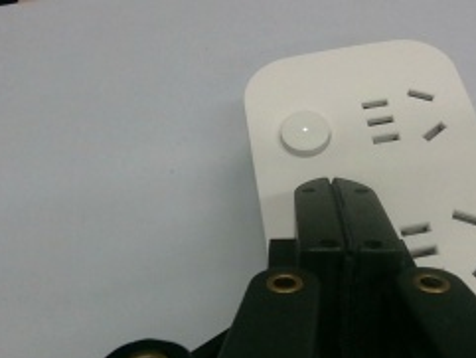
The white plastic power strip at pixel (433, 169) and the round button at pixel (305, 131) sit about 0.038 m from each other.
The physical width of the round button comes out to 0.014 m.
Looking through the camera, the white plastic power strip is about 0.120 m away.
